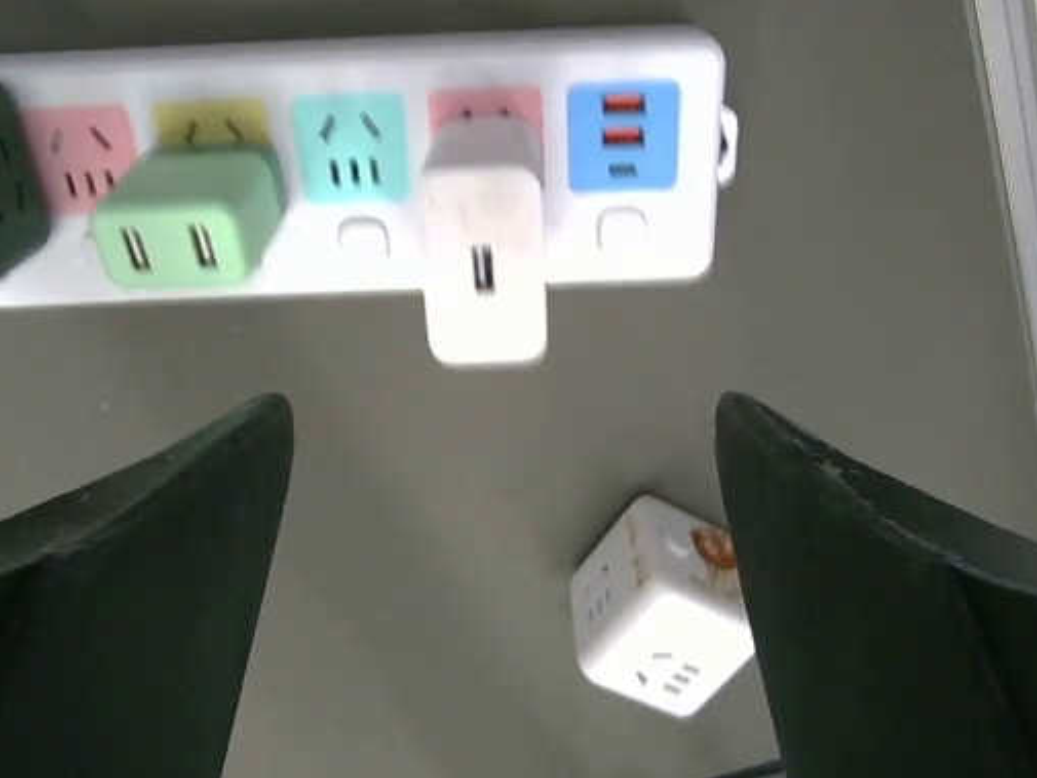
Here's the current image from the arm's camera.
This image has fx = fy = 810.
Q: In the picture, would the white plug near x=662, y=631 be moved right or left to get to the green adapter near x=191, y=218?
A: left
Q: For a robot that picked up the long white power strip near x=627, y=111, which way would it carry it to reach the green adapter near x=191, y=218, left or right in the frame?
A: left
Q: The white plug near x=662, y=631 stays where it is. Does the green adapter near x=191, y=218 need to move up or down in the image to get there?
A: down
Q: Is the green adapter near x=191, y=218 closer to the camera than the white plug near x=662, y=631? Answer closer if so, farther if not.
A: closer
